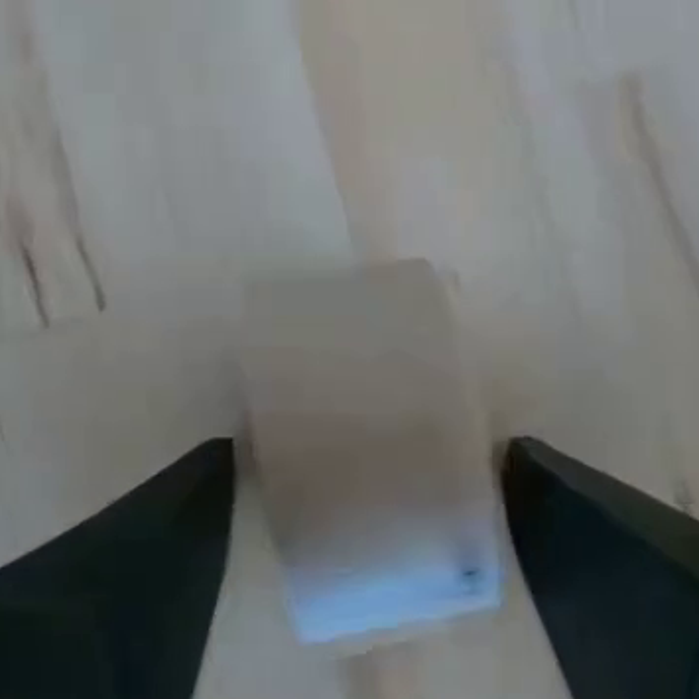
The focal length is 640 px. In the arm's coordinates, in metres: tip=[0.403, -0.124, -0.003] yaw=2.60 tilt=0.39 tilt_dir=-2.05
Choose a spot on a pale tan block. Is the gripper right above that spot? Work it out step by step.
Pale tan block: at (361, 457)
Going straight down, the gripper lands at: (375, 467)
Offset right in the image: about -0.003 m
Offset up in the image: about 0.003 m
Image right, in the arm's axes = (cos(yaw), sin(yaw)) = (cos(2.60), sin(2.60)) = (-0.857, 0.516)
Image up, in the arm's axes = (-sin(yaw), cos(yaw)) = (-0.516, -0.857)
Move = offset right * image right + offset up * image up = -0.003 * (-0.857, 0.516) + 0.003 * (-0.516, -0.857) = (0.001, -0.004) m
Goal = tip + move = (0.403, -0.124) + (0.001, -0.004) = (0.404, -0.128) m
Distance to move = sqrt(0.001^2 + (-0.004)^2) = 0.004 m
Lined up (within 0.02 m)? 0.004 < 0.02, so yes
